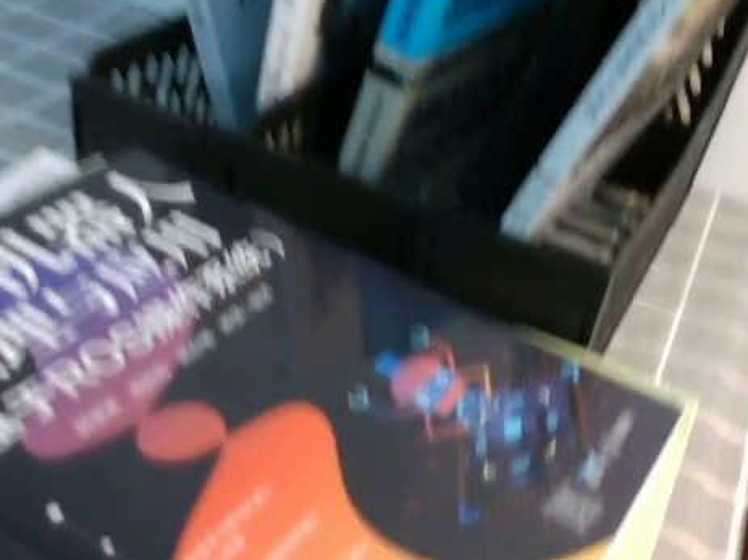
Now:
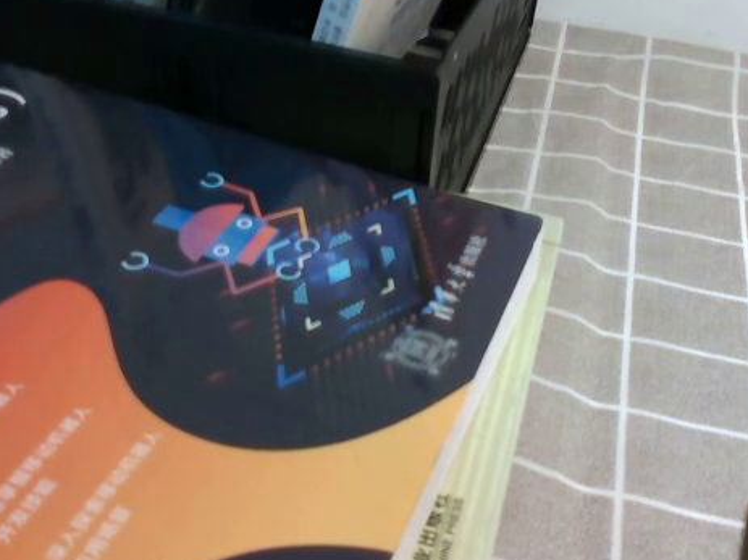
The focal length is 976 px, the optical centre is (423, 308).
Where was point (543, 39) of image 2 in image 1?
[696, 204]
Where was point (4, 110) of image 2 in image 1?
[266, 254]
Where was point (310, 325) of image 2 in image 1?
[487, 474]
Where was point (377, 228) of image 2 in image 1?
[545, 398]
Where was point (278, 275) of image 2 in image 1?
[465, 427]
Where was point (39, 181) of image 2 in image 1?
[290, 319]
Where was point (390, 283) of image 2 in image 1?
[552, 447]
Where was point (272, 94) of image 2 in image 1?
[468, 261]
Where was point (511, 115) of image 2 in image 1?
[658, 274]
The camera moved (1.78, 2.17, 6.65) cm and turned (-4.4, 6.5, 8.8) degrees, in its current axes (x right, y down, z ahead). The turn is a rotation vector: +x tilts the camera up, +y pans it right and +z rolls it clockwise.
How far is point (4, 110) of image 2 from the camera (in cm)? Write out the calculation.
In image 1: (266, 254)
Lens distortion: small
Corrected for the turn = (266, 254) rotated by (4.4, -6.5, -8.8) degrees = (136, 210)
Disparity in x = 136 − 4 = 132 px
Pixels from centre = 136 − 423 = -287 px
Depth = (focal length × move right − pixels from centre × move ahead) / disparity = (976 × 1.78 − (-287) × 6.65) / 132 = (1737.28 − (-1908.55)) / 132 = 3645.83 / 132 = 27.6 cm
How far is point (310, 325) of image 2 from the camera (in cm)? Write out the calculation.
In image 1: (487, 474)
Lens distortion: small
Corrected for the turn = (487, 474) rotated by (4.4, -6.5, -8.8) degrees = (395, 395)
Disparity in x = 395 − 310 = 85 px
Pixels from centre = 395 − 423 = -28 px
Depth = (focal length × move right − pixels from centre × move ahead) / disparity = (976 × 1.78 − (-28) × 6.65) / 85 = (1737.28 − (-186.2)) / 85 = 1923.48 / 85 = 22.6 cm
